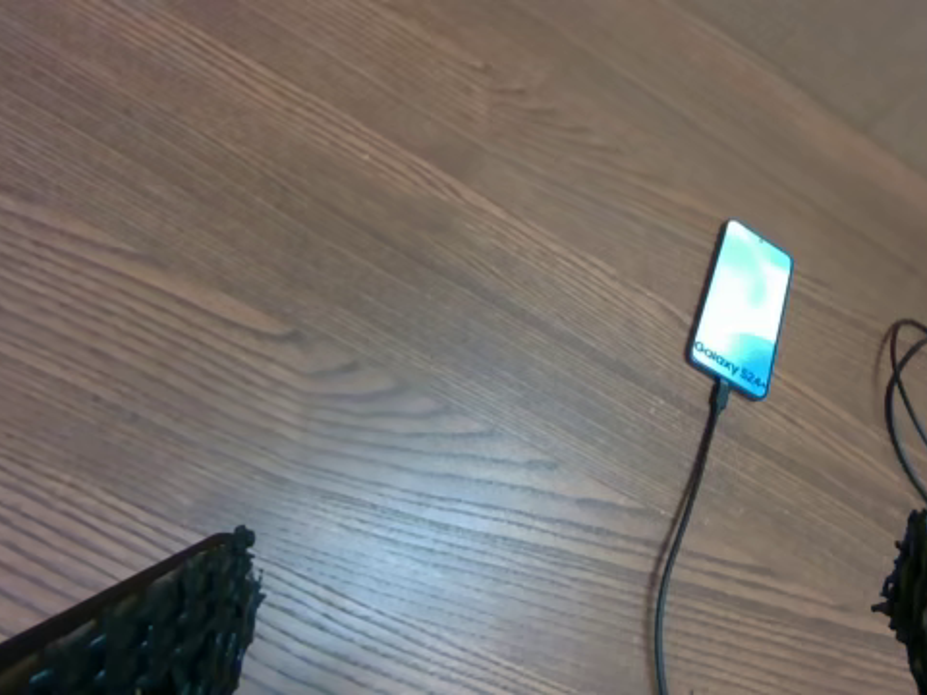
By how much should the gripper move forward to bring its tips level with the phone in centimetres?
38.1 centimetres
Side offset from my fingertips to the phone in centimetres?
Right by 14.1 centimetres
